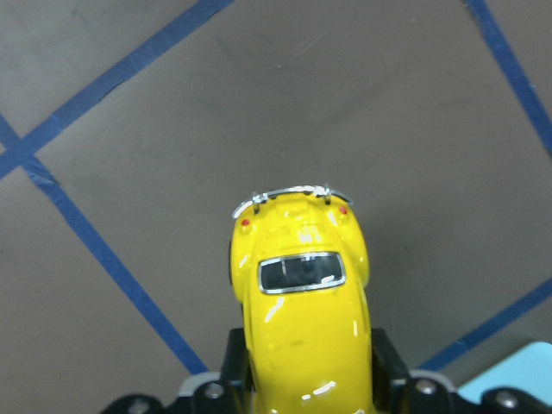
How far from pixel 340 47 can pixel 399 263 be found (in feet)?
0.401

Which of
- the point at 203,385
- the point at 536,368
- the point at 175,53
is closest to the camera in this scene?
the point at 203,385

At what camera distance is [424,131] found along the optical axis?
21.7 cm

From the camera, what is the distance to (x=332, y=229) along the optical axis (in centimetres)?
13.5

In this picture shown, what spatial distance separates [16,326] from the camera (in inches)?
9.01

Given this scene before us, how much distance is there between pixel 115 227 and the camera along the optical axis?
0.221 metres

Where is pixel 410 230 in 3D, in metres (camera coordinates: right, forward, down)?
(0.074, 0.225, 0.013)

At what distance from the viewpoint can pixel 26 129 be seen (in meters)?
0.211

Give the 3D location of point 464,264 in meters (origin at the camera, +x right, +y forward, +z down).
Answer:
(0.107, 0.229, 0.033)

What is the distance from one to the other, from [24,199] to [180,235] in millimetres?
86

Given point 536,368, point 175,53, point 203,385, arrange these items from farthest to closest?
point 536,368 > point 175,53 > point 203,385

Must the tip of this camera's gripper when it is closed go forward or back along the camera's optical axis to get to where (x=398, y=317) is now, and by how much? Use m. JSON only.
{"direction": "forward", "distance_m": 0.074}

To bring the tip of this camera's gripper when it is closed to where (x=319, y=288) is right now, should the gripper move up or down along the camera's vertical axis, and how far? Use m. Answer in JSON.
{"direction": "up", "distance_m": 0.032}

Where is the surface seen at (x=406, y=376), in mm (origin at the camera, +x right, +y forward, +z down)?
(38, 119, 50)

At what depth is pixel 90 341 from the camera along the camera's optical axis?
23.2 centimetres

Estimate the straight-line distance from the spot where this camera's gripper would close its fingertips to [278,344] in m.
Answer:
0.042

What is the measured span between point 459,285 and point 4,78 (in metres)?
0.272

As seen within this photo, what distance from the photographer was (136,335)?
0.760 ft

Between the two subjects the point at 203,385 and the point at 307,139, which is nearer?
the point at 203,385

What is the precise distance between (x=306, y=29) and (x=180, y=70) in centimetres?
6.8

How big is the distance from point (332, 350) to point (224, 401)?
0.115ft

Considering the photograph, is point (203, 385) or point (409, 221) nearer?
point (203, 385)

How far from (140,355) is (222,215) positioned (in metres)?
0.097

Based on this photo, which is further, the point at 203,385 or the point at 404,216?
the point at 404,216

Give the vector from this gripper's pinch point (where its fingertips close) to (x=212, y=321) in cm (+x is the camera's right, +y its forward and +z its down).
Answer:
(-4.9, 7.1, 0.8)

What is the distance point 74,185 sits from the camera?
0.711ft

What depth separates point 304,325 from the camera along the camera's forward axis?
0.398ft
